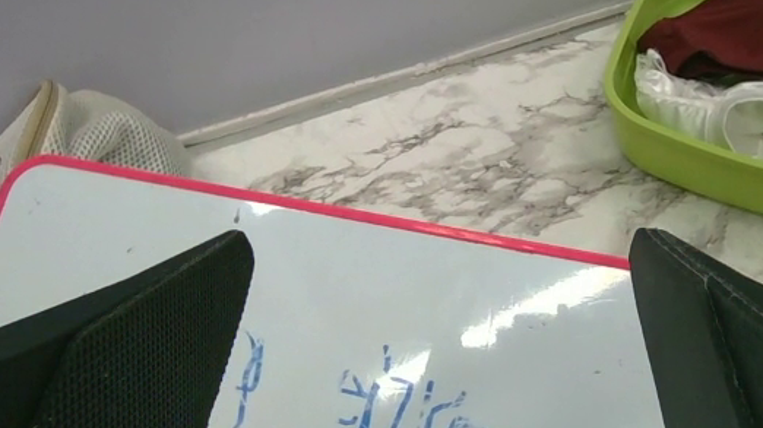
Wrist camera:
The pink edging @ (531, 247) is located 17.8 cm from the end effector's fingertips.
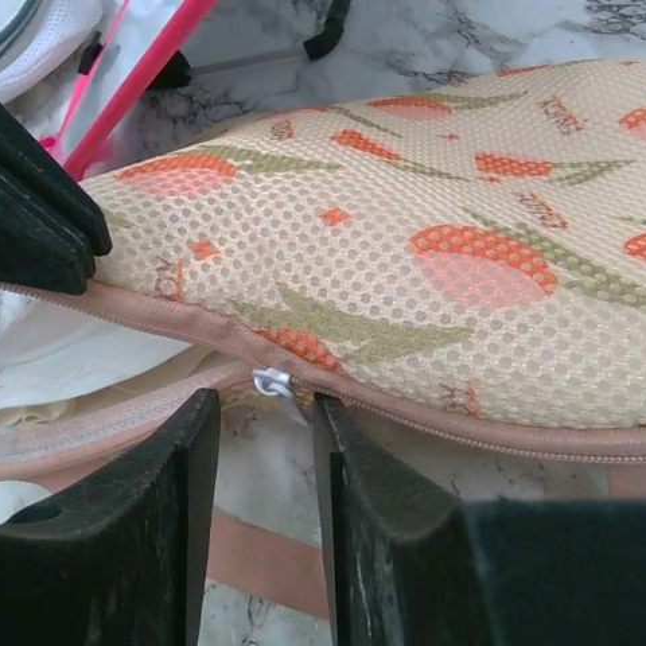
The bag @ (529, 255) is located 7.2 cm from the end effector's fingertips.
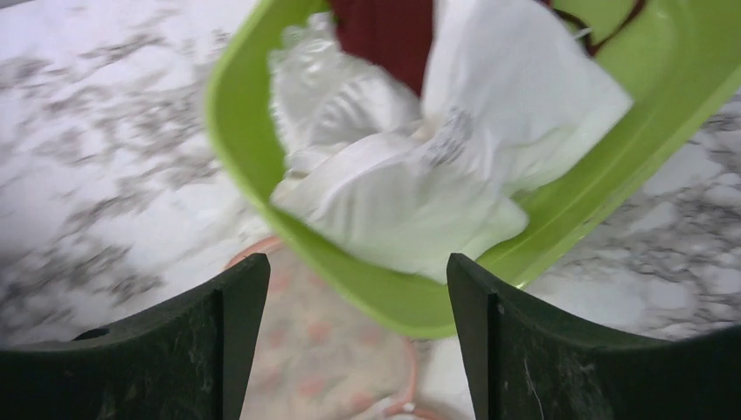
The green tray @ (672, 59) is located 30.6 cm from the end effector's fingertips.
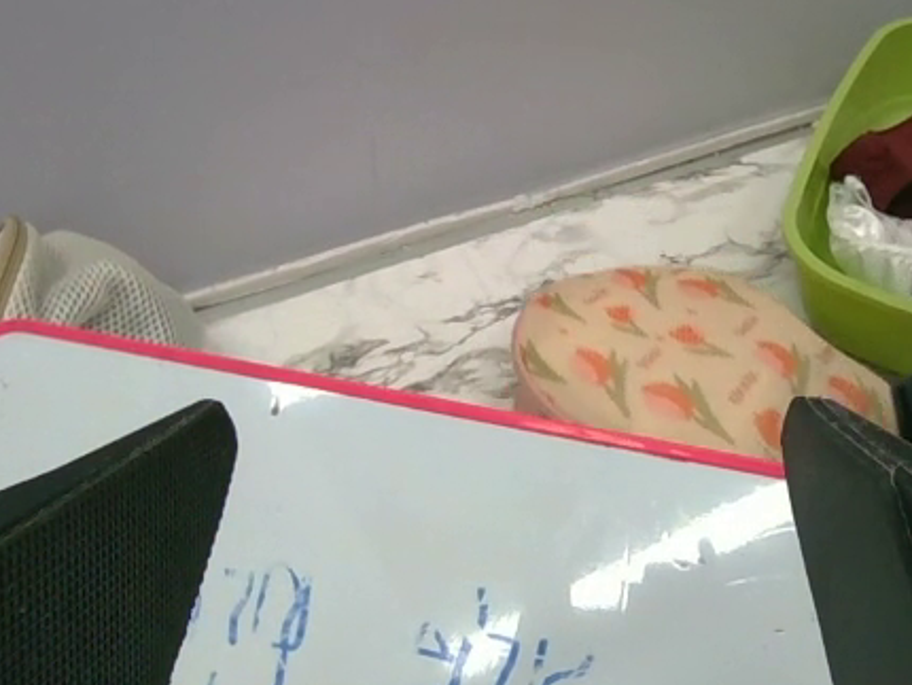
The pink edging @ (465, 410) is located 20.1 cm from the end effector's fingertips.
